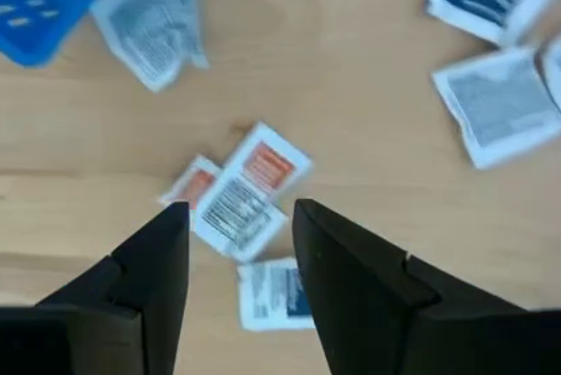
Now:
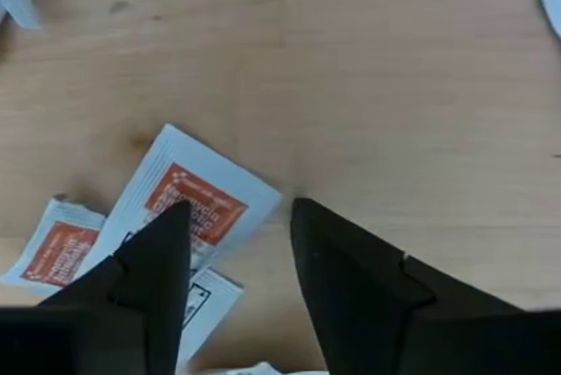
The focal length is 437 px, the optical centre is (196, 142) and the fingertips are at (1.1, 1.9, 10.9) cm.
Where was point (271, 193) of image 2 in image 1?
[307, 161]
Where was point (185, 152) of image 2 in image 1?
[268, 136]
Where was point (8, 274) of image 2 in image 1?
[163, 196]
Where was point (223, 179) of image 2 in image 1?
[285, 152]
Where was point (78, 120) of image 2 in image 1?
[212, 114]
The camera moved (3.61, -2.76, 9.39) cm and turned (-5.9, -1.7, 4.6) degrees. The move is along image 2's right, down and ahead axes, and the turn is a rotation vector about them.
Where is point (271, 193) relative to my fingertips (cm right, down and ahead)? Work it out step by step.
Match in image 1: (307, 161)
Lens distortion: small
With the camera's turn undone = (307, 161) rotated by (5.9, 1.7, -4.6) degrees = (320, 106)
Disparity in y = 106 - 193 = -87 px
Pixels from centre = 106 - 142 = -36 px
Depth = (focal length · move down - pixels from centre · move ahead) / disparity = (437 · (-2.76) - (-36) · 9.39) / (-87) = (-1206.12 - (-338.04)) / (-87) = -868.08 / (-87) = 10.0 cm
Right of the camera = (x - centre x) · depth / focal length = (271 - 196) · 10.0 / 437 = 1.7 cm
Down from the camera = (y - centre y) · depth / focal length = (193 - 142) · 10.0 / 437 = 1.2 cm
Offset = (right, down, depth) - fingertips = (1.7, 1.2, 10.0) - (1.1, 1.9, 10.9) = (0.6, -0.7, -0.9) cm
Between the fingers? yes
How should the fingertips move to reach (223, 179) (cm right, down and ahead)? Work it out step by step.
Match in image 1: (285, 152)
Lens distortion: small
With the camera's turn undone = (285, 152) rotated by (5.9, 1.7, -4.6) degrees = (298, 99)
Disparity in y = 99 - 179 = -80 px
Pixels from centre = 99 - 142 = -43 px
Depth = (focal length · move down - pixels from centre · move ahead) / disparity = (437 · (-2.76) - (-43) · 9.39) / (-80) = (-1206.12 - (-403.77)) / (-80) = -802.35 / (-80) = 10.0 cm
Right of the camera = (x - centre x) · depth / focal length = (223 - 196) · 10.0 / 437 = 0.6 cm
Down from the camera = (y - centre y) · depth / focal length = (179 - 142) · 10.0 / 437 = 0.8 cm
Offset = (right, down, depth) - fingertips = (0.6, 0.8, 10.0) - (1.1, 1.9, 10.9) = (-0.5, -1.1, -0.9) cm
Between the fingers? maybe
